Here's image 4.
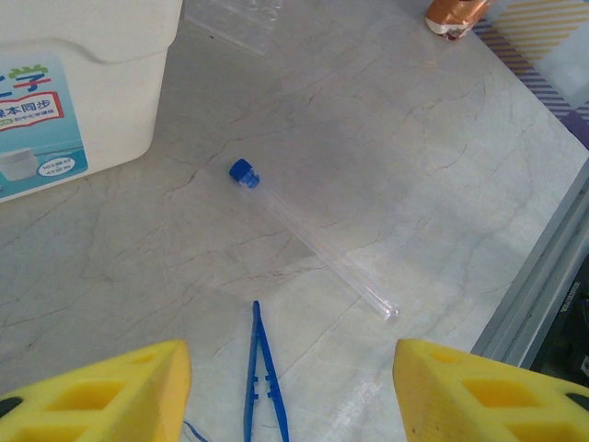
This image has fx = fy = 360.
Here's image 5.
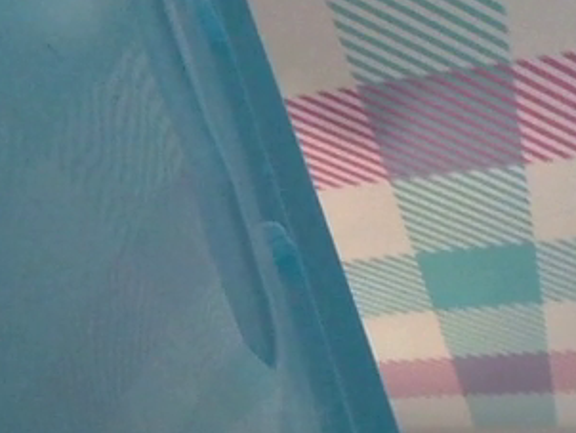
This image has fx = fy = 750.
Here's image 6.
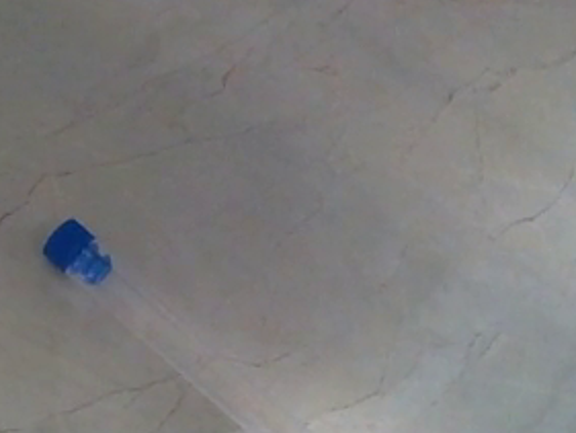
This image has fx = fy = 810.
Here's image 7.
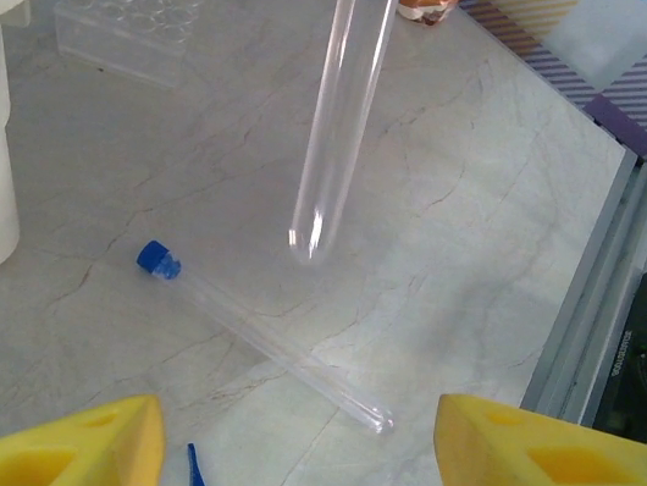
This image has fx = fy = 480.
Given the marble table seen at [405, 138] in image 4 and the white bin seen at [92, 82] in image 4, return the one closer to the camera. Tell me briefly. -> The white bin is the nearer one.
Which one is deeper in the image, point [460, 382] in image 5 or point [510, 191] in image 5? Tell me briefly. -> It's point [460, 382] in image 5.
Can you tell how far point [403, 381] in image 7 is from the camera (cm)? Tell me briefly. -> Roughly 28.0 centimeters from the viewpoint.
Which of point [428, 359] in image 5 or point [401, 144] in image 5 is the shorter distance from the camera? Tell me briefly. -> point [401, 144] in image 5
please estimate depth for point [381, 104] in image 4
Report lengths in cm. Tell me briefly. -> Point [381, 104] in image 4 sits about 35.9 centimeters away.
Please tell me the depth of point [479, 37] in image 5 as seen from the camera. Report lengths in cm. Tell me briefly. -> About 39.3 centimeters.
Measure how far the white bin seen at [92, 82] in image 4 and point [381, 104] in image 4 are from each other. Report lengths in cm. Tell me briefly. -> roughly 27.5 centimeters
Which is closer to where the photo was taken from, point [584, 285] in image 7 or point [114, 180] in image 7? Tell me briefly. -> Point [114, 180] in image 7 is closest.
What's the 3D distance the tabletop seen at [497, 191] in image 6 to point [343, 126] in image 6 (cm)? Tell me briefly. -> Estimated: 7.7 centimeters.
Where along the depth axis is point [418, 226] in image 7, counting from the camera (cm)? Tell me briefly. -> About 33.9 centimeters from the camera.
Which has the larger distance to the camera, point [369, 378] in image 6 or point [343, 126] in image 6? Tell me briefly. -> The more distant is point [343, 126] in image 6.
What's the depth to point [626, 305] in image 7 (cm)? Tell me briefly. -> It's 38.1 centimeters away.
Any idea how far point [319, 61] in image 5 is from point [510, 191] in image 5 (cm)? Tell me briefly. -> Best guess: 16.4 centimeters.
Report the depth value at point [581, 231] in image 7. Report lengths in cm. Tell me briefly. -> Roughly 40.4 centimeters.
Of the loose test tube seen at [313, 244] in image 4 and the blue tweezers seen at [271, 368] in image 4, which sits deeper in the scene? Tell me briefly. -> It would be the loose test tube.
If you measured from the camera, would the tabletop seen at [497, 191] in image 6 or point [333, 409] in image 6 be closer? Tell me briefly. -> Should be point [333, 409] in image 6.
